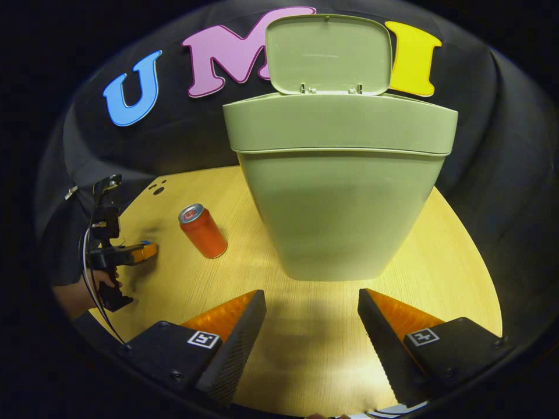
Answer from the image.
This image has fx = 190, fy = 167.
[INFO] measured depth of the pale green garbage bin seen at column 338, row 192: 5.7 in
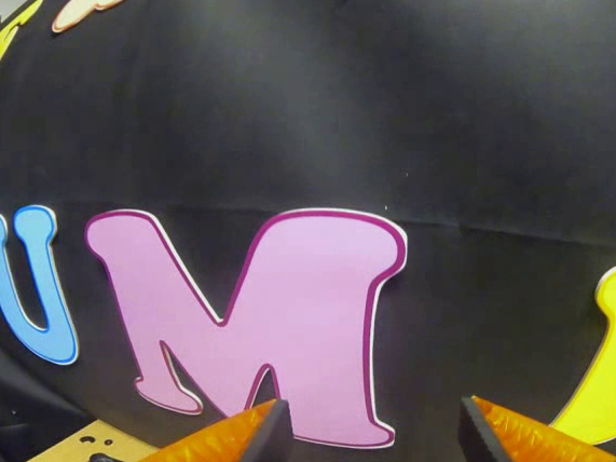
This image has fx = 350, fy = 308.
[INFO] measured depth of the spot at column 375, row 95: 9.0 in
